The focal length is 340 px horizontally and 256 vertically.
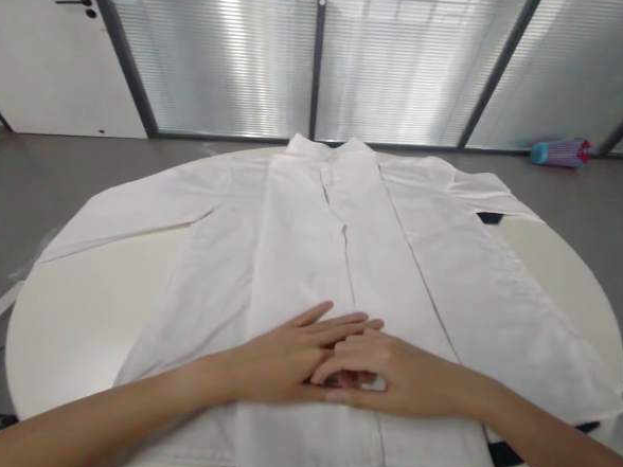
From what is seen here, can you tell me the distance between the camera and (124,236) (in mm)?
529

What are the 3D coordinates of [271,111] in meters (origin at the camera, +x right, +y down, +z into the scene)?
(-0.634, -2.569, 5.076)

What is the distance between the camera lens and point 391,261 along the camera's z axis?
1.574 feet

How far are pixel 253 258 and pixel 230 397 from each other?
0.213 metres

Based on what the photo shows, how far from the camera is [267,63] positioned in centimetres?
464.2

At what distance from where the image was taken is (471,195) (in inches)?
24.62

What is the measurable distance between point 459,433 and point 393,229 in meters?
0.323

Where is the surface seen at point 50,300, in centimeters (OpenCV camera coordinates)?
(-32.1, 10.7, 44.3)

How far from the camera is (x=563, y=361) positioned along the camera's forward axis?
1.276 feet

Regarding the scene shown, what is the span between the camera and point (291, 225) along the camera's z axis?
1.758 ft

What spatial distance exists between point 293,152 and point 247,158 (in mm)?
99

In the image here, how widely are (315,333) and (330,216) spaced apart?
0.256 metres

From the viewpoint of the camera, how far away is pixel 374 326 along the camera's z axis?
0.390 metres

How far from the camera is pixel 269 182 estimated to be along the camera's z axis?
2.086 feet

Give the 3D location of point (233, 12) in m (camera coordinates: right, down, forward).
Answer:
(-0.781, -2.917, 3.041)

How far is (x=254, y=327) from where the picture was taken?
40.4 cm
